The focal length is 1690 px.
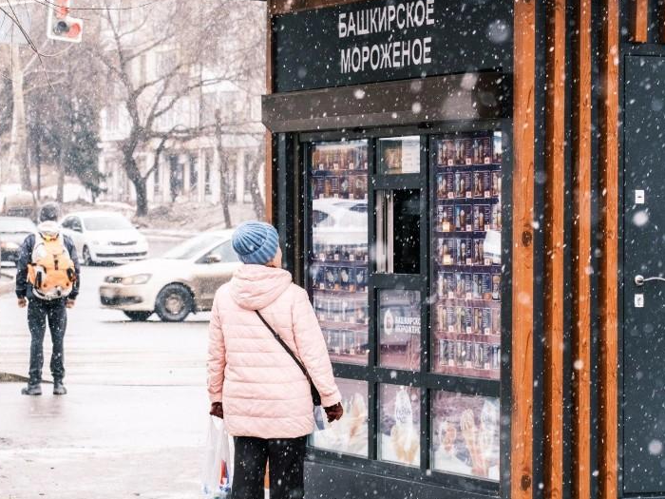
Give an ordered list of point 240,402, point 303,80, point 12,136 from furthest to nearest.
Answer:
point 12,136 → point 303,80 → point 240,402

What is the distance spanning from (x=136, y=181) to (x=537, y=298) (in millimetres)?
59468

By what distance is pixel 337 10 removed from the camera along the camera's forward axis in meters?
9.62

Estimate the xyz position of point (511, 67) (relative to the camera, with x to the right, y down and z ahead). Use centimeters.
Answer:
(87, -89, 824)

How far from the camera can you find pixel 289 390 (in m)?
8.05

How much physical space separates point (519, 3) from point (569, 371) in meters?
1.81

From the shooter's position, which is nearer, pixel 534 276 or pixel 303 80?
pixel 534 276

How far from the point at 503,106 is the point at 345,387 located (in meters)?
2.24

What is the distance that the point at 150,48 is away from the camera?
2313 inches

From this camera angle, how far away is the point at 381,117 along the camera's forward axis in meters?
9.06

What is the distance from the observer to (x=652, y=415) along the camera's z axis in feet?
28.0

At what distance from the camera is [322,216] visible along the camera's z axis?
9.91m

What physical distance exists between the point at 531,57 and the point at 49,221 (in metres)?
8.37

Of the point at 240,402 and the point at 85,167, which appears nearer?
the point at 240,402

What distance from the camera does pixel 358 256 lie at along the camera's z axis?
9.60m

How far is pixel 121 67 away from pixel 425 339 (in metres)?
53.7

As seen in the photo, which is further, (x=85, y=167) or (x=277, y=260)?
(x=85, y=167)

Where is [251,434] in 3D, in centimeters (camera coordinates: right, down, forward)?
(-39, 88, 807)

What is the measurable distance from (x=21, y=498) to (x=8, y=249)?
114ft

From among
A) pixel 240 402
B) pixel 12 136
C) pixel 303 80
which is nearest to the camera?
pixel 240 402

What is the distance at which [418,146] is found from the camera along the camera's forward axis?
9.11 metres

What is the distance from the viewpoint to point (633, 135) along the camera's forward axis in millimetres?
8466

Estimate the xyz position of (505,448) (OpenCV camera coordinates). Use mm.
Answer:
(844, 966, 8240)
